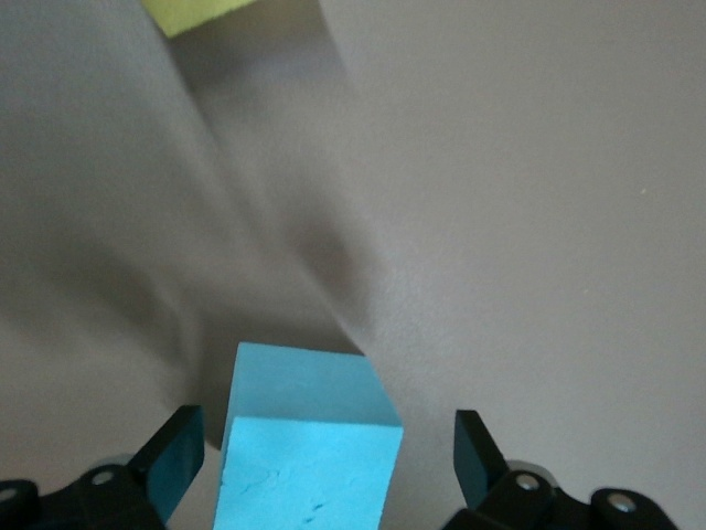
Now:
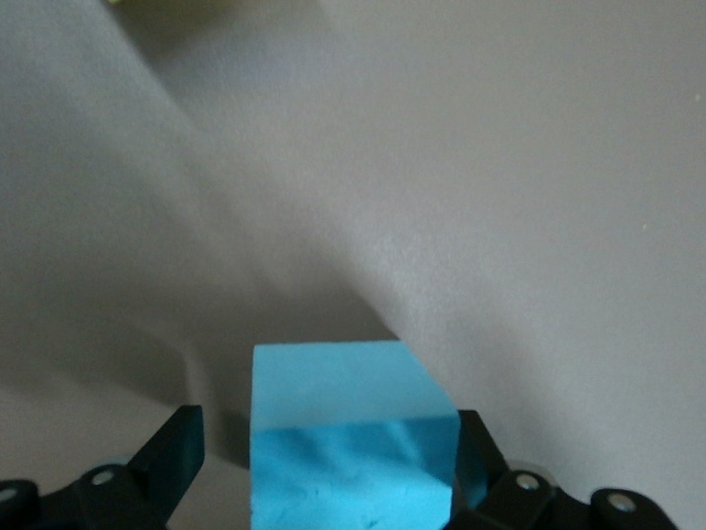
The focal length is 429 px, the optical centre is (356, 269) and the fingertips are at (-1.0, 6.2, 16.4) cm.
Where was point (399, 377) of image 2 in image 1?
[360, 388]
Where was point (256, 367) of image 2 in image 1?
[239, 362]
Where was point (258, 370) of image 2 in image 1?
[240, 365]
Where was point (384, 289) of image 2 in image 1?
[358, 311]
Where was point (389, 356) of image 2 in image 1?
[354, 369]
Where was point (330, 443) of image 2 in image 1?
[295, 436]
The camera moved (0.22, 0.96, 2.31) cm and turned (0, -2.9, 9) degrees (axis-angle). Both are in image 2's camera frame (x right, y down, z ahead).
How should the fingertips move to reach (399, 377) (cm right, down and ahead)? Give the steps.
In image 1: (360, 388)
Lens distortion: small
Without the rotation = (360, 388) rotated by (0, 2.9, -9) degrees = (400, 385)
Shift in y = 385 - 377 = 8 px, too small to triangulate
Depth: about 15.0 cm
Right of the camera = (x - centre x) * depth / focal length = (399 - 356) * 15.0 / 429 = 1.5 cm
Down from the camera = (y - centre y) * depth / focal length = (377 - 269) * 15.0 / 429 = 3.8 cm
Offset = (right, down, depth) - fingertips = (1.5, 3.8, 15.0) - (-1.0, 6.2, 16.4) = (2.5, -2.4, -1.4) cm
Is that point where the fingertips would close? no
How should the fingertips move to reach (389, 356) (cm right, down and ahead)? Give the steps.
In image 1: (354, 369)
Lens distortion: small
Without the rotation = (354, 369) rotated by (0, 2.9, -9) degrees = (391, 367)
Shift in y = 367 - 356 = 11 px
Pixels from centre = 367 - 269 = 98 px
Depth = (focal length * move down - pixels from centre * move ahead) / shift = (429 * 0.96 - 98 * 2.31) / 11 = (411.84 - 226.38) / 11 = 185.46 / 11 = 16.9 cm
Right of the camera = (x - centre x) * depth / focal length = (389 - 356) * 16.9 / 429 = 1.3 cm
Down from the camera = (y - centre y) * depth / focal length = (356 - 269) * 16.9 / 429 = 3.4 cm
Offset = (right, down, depth) - fingertips = (1.3, 3.4, 16.9) - (-1.0, 6.2, 16.4) = (2.3, -2.8, 0.5) cm
Is that point where the fingertips would close? no
